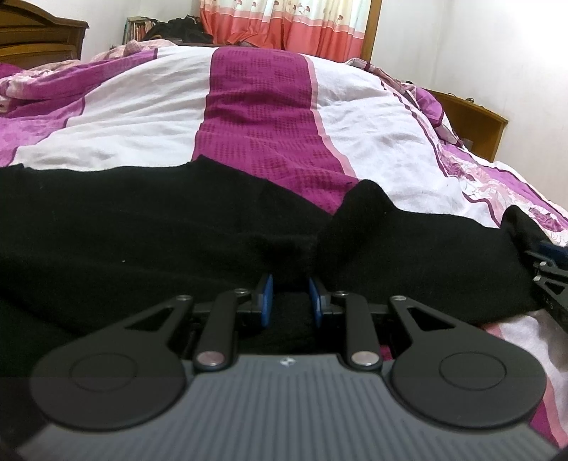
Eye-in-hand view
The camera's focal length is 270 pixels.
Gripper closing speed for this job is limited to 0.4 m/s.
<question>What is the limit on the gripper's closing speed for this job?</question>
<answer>0.4 m/s</answer>
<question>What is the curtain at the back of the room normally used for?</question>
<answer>It is used to cover a window for privacy and to block light.</answer>
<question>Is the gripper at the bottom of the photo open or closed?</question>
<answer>Open</answer>
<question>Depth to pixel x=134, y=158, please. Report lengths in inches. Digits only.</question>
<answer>10.6</answer>
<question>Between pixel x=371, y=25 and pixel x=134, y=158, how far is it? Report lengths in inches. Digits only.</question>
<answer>110.8</answer>
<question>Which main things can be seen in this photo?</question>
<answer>Bed, patterned bedding, black garment, curtain, wooden furniture, grippers</answer>
